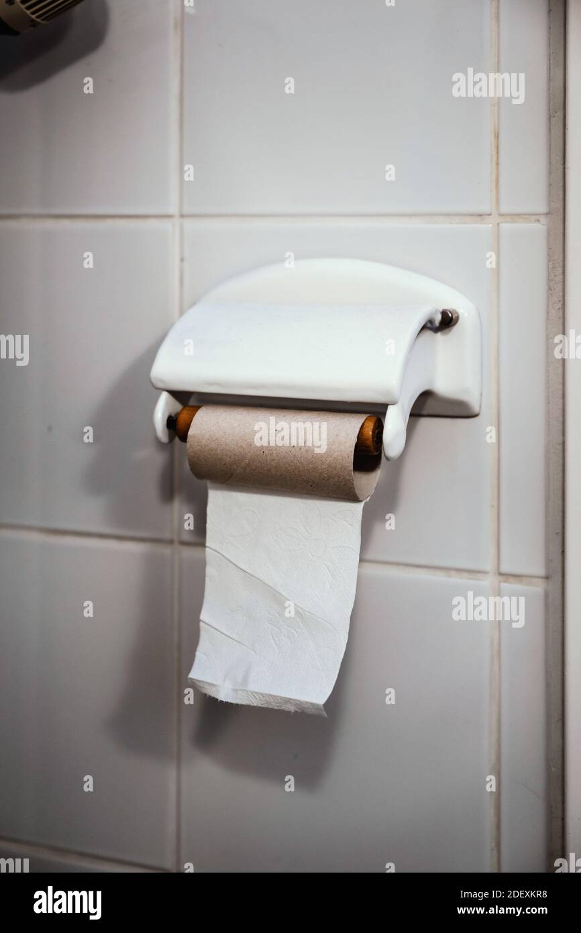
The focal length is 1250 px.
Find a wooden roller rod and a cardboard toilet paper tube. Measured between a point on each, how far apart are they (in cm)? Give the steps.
Wooden roller rod: pixel (361, 444), depth ~ 60.9 cm
Cardboard toilet paper tube: pixel (282, 452), depth ~ 61.6 cm
Gap in the image plane ~ 3.8 cm
Depth gap = 61.6 - 60.9 = 0.7 cm
Straight-line distance = sqrt(gap in the image plane**2 + depth gap**2) = sqrt(3.8**2 + 0.7**2) = 3.9 cm
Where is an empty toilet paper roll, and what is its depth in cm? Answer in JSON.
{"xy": [277, 550], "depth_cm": 65.5}
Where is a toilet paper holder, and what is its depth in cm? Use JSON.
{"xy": [325, 345], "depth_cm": 62.1}
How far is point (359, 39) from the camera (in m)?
0.686
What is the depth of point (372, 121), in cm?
68.8
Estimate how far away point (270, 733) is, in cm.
73.9
